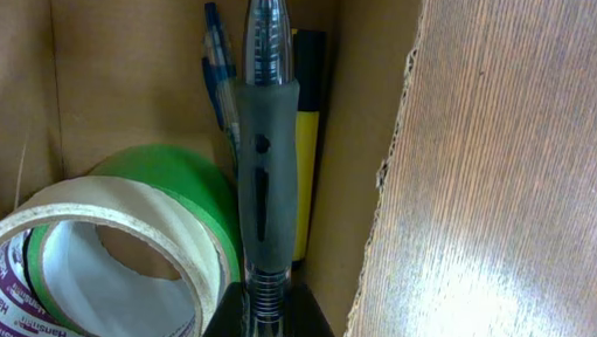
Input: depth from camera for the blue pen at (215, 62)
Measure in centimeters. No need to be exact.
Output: Somewhere near 17 centimeters.
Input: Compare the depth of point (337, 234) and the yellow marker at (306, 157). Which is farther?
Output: The yellow marker at (306, 157) is the more distant one.
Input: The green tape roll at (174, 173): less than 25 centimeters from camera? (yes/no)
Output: Yes
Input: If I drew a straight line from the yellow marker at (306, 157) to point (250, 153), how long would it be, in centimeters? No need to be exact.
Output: It comes to 10 centimeters.
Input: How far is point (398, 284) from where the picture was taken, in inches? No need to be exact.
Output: About 9 inches from the camera.
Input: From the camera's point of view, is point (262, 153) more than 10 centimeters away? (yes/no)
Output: No
